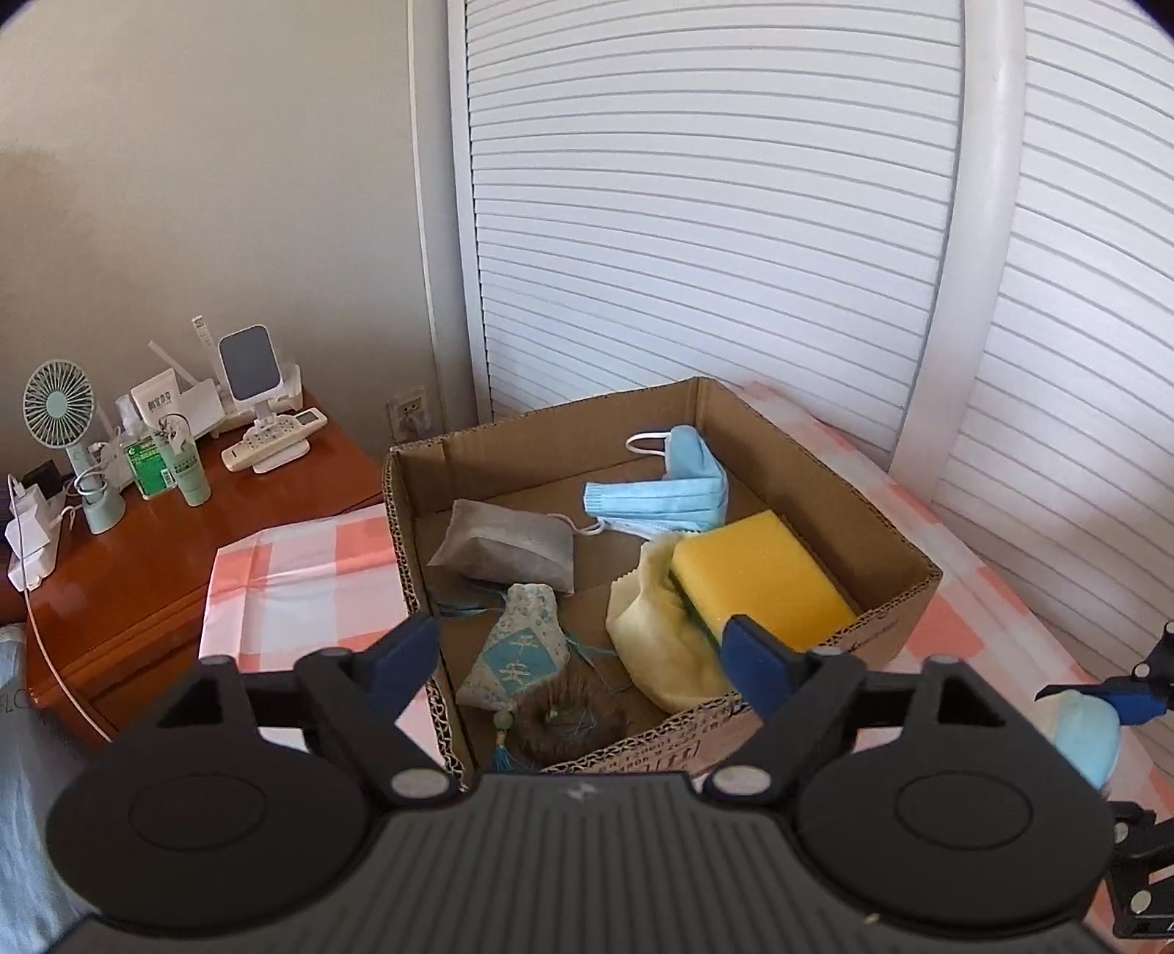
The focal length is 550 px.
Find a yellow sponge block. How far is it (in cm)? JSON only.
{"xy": [752, 568], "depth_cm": 28.7}
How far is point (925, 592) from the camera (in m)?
0.234
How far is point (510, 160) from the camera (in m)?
0.691
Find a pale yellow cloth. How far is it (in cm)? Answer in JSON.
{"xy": [670, 660], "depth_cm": 25.8}
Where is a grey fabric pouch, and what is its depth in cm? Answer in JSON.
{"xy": [499, 544], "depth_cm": 30.9}
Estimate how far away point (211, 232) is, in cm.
58.6
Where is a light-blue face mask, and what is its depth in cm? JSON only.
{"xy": [690, 498], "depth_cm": 31.6}
